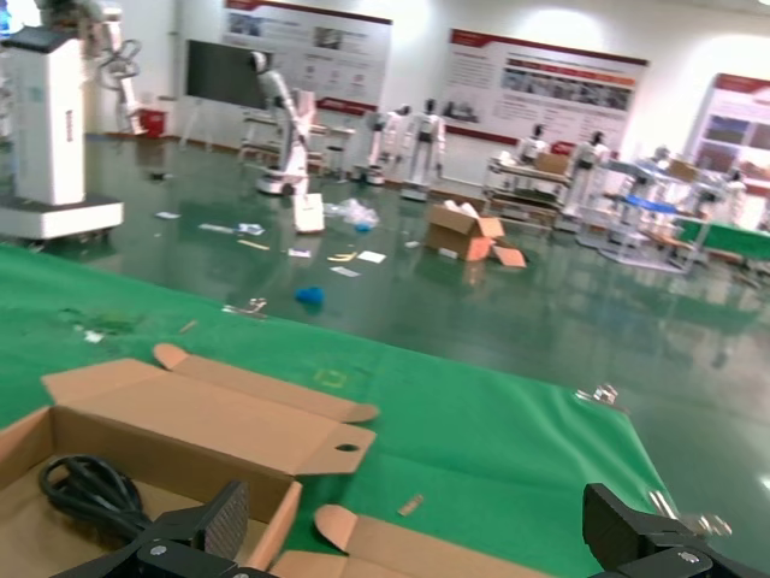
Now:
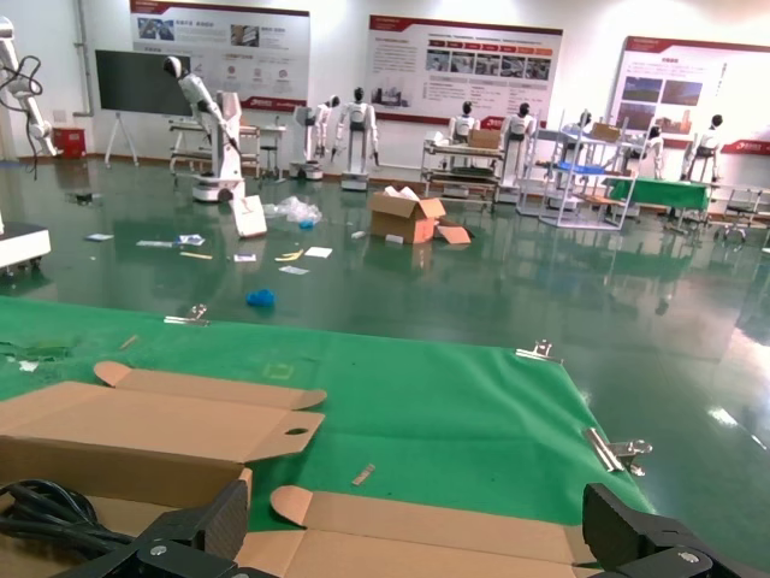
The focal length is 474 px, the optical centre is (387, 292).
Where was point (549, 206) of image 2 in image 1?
[610, 240]
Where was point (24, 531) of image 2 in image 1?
[74, 509]
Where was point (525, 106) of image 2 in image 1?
[598, 135]
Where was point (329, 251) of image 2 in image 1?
[381, 256]
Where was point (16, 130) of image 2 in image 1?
[107, 107]
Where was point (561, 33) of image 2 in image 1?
[646, 64]
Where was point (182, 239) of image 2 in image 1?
[241, 227]
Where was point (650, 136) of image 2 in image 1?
[730, 180]
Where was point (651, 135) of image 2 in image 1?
[732, 178]
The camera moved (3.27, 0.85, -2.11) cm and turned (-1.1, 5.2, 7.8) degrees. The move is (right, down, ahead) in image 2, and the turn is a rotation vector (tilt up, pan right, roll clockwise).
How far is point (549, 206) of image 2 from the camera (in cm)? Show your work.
In image 1: (610, 240)
Lens distortion: small
With the camera's turn undone = (610, 240) rotated by (1.1, -5.2, -7.8) degrees = (551, 207)
Shift in x = 551 - 549 = 2 px, too small to triangulate
Estimated depth ≈ 621.4 cm
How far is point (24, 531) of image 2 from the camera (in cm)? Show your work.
In image 1: (74, 509)
Lens distortion: small
With the camera's turn undone = (74, 509) rotated by (1.1, -5.2, -7.8) degrees = (46, 557)
Shift in y = 557 - 531 = 26 px
Pixels from centre = 557 - 292 = 265 px
Depth = (focal length × move down - pixels from centre × move ahead) / shift = (474 × 0.85 - 265 × (-2.11)) / 26 = (402.9 - (-559.15)) / 26 = 962.05 / 26 = 37.0 cm
